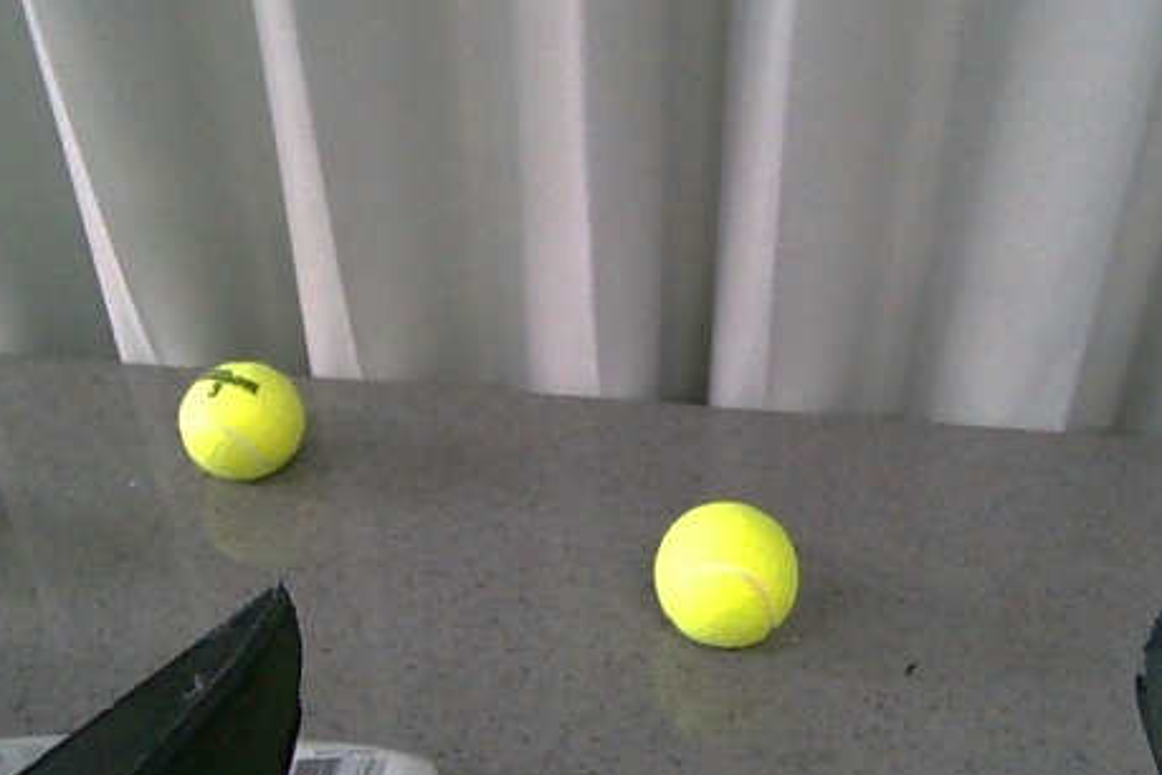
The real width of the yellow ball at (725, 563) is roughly 6.4 centimeters.
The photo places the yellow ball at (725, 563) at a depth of 44.8 centimeters.
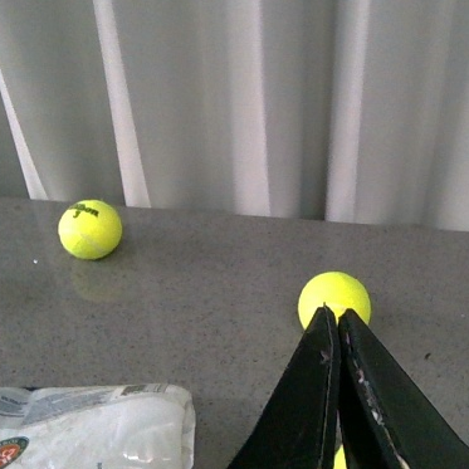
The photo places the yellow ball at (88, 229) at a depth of 55.5 centimeters.
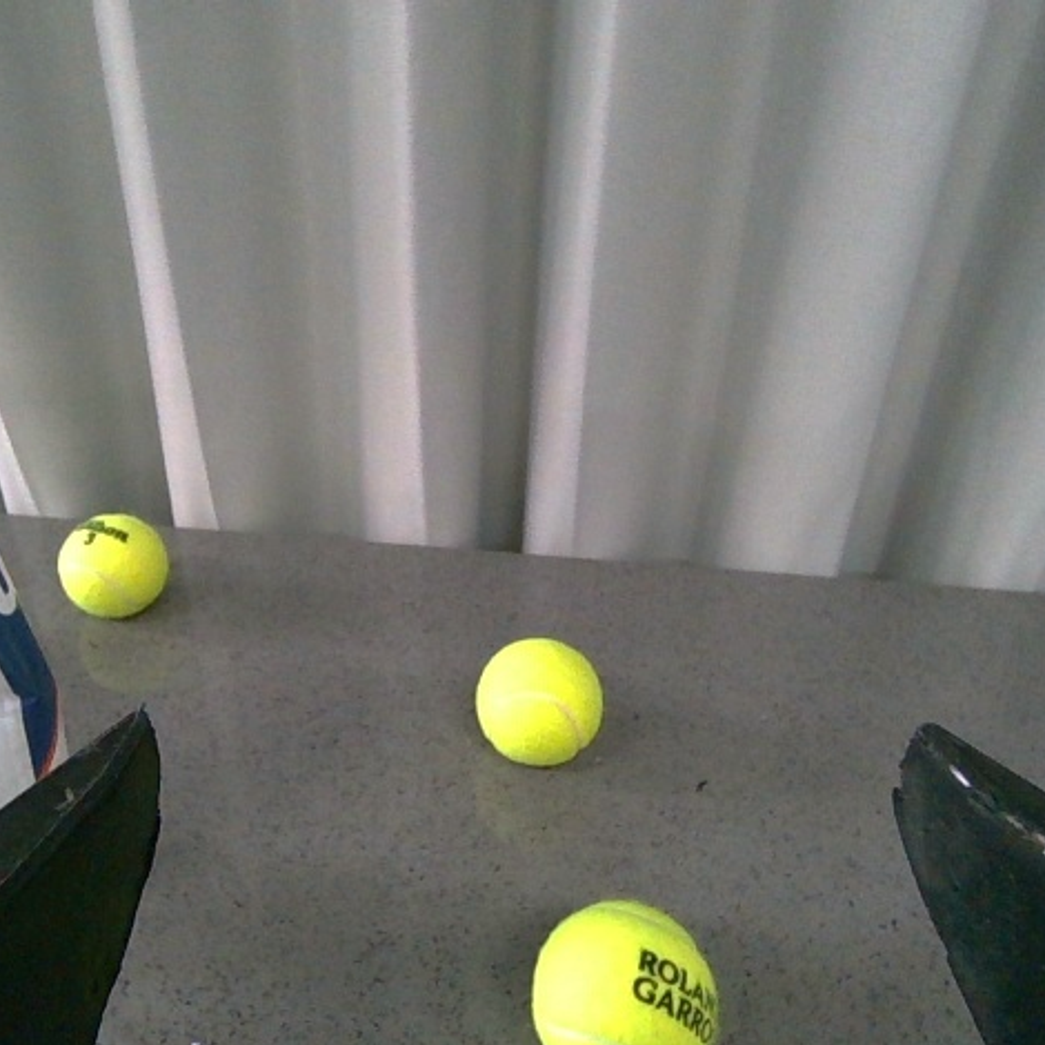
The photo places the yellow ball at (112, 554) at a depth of 56.5 centimeters.
